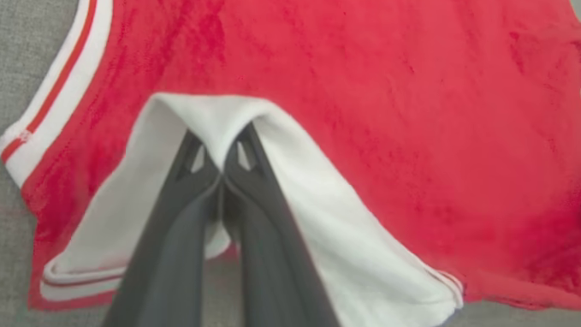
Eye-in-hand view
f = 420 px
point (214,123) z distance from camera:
9.4 centimetres
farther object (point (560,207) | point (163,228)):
point (560,207)
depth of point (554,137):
35.7 centimetres
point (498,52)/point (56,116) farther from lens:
point (498,52)
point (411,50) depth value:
29.0 centimetres
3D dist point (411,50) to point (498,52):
9.6 centimetres
